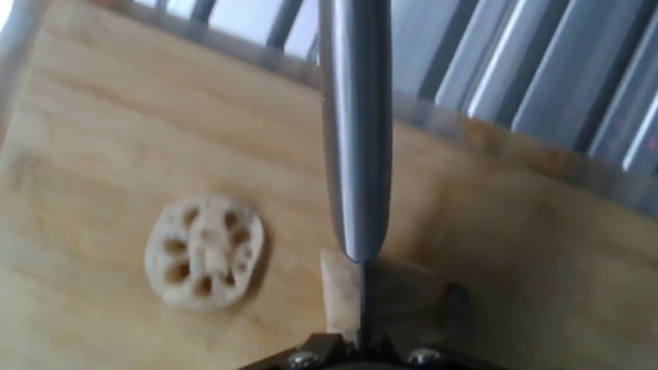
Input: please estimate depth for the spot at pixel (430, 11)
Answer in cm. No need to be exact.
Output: Seen from the camera, the spot at pixel (430, 11) lies at a depth of 31 cm.
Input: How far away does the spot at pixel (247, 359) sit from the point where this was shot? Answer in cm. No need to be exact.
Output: The spot at pixel (247, 359) sits 32 cm from the camera.
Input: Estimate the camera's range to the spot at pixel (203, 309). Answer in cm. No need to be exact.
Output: The distance between the lens and the spot at pixel (203, 309) is 30 cm.
